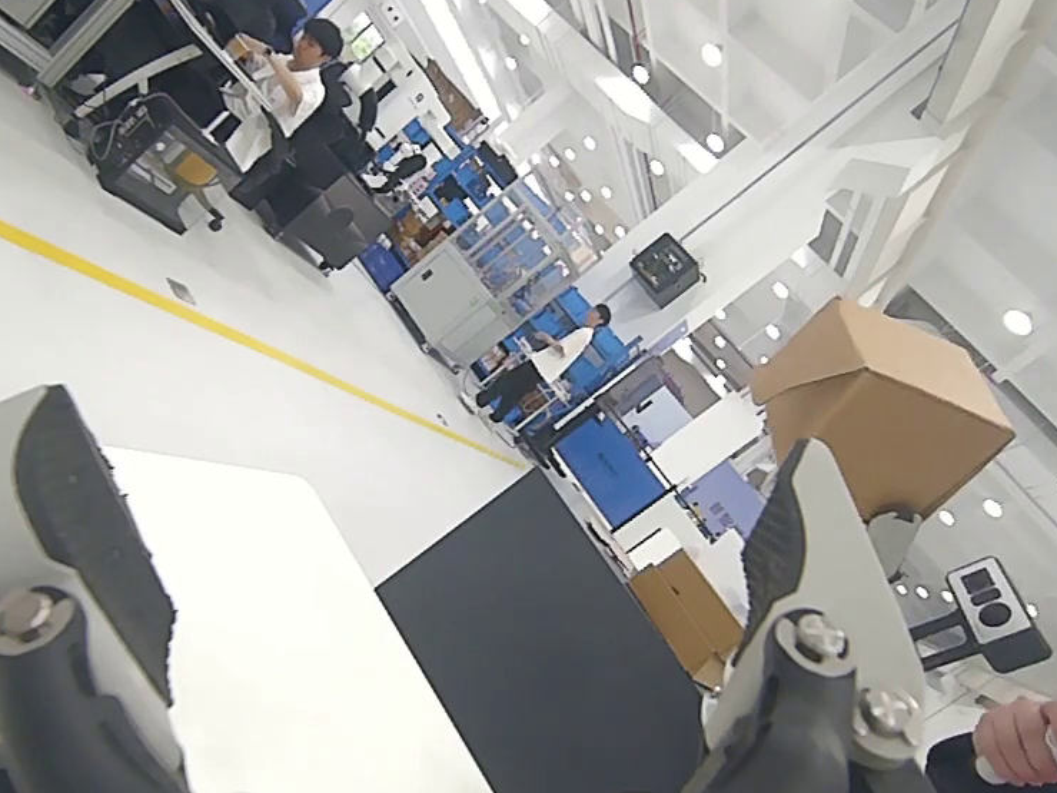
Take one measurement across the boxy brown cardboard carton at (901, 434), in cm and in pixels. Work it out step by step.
True size ~ 11.3 cm
Opposite edges: (803, 327), (954, 492)
Size in the image = sqrt((954 - 803)**2 + (492 - 327)**2) = 224 px
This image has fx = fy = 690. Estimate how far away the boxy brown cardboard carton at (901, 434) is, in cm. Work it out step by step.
Distance = focal length * true size / size in the image = 690 * 11.3 / 224 = 34.8 cm
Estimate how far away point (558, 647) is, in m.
1.337
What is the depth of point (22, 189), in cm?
225.4
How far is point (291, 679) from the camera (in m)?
0.682
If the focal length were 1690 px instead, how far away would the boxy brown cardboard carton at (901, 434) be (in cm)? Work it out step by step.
Distance = focal length * true size / size in the image = 1690 * 11.3 / 224 = 85.3 cm
